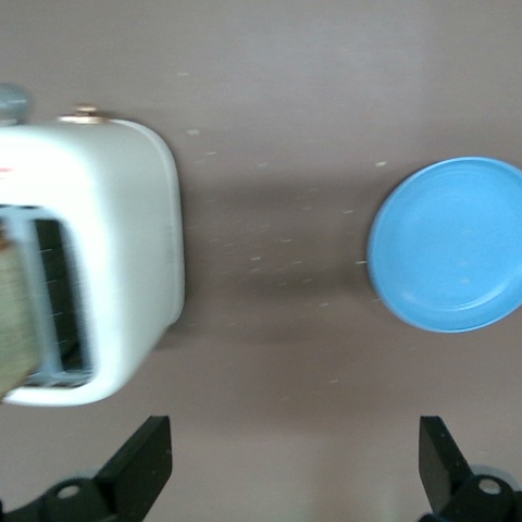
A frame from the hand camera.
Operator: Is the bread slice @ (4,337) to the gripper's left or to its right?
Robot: Left.
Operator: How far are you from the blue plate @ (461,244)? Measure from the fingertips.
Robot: Around 36.1 cm.
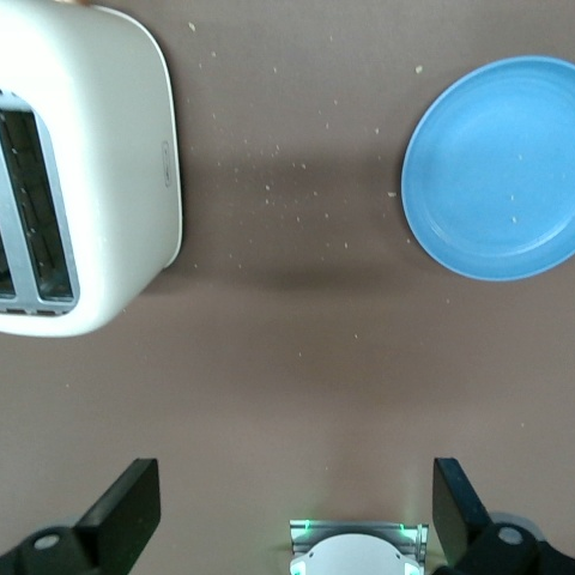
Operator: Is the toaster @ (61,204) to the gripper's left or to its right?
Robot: Left.
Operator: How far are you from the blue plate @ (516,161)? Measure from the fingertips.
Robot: Around 36.9 cm.
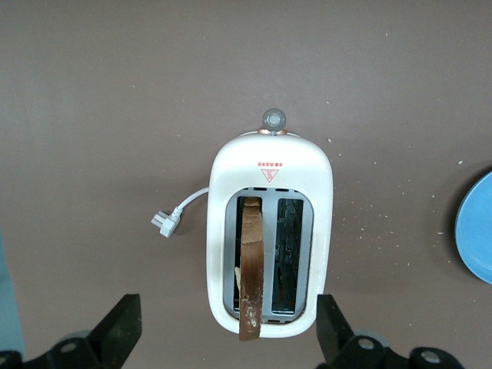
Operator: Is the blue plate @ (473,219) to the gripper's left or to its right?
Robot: Right.
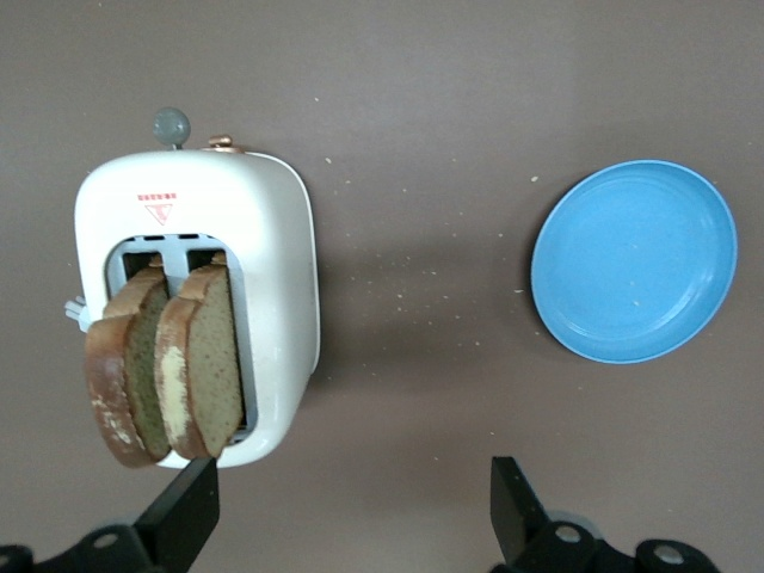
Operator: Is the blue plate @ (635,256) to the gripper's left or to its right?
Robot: Right.
